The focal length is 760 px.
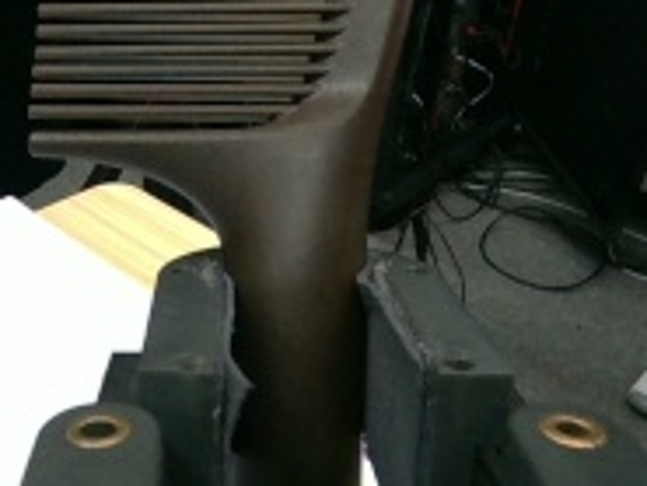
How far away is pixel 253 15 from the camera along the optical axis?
0.305ft

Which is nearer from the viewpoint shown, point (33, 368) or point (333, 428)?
point (333, 428)

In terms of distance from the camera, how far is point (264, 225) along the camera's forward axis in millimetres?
94

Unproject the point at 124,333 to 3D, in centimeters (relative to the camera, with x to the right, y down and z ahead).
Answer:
(-11.2, 5.1, 41.7)

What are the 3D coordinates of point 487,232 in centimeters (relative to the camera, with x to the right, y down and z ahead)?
(36.3, -2.2, 177.1)

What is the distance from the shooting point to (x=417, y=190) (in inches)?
68.87

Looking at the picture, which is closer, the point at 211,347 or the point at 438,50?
the point at 211,347

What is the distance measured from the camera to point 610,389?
139.2 cm

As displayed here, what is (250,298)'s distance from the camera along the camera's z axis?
95 mm

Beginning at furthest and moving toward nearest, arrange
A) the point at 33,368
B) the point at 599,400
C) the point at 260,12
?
1. the point at 599,400
2. the point at 33,368
3. the point at 260,12

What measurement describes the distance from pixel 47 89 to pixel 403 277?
1.99 inches

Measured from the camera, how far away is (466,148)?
1.88m

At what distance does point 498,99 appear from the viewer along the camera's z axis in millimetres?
1967

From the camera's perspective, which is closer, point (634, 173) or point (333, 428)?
point (333, 428)

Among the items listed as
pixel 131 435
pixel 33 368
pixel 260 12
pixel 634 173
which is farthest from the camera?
pixel 634 173

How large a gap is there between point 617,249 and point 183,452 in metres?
1.78

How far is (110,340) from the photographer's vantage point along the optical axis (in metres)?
0.41

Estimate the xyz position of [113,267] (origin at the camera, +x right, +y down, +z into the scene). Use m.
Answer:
(-0.132, 0.015, 0.468)

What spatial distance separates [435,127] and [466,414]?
1786 millimetres

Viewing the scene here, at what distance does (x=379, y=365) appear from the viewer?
0.297 ft

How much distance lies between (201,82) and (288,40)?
0.039ft

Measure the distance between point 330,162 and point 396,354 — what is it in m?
0.03

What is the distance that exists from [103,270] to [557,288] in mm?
1315
